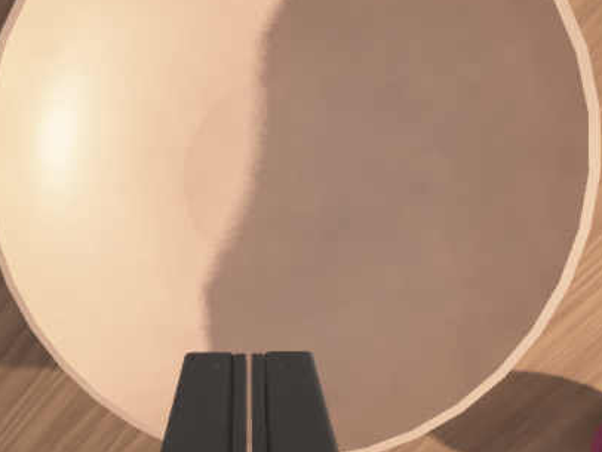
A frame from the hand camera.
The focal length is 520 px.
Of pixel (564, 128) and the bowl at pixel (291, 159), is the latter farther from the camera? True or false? true
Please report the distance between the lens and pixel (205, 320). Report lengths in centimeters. roughly 20.8 cm
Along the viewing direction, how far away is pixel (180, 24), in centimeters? roughly 19.7 cm
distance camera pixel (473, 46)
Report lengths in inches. roughly 7.2 in
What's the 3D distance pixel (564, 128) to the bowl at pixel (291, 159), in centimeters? roughly 9.2 cm
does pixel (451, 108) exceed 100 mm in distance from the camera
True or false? true
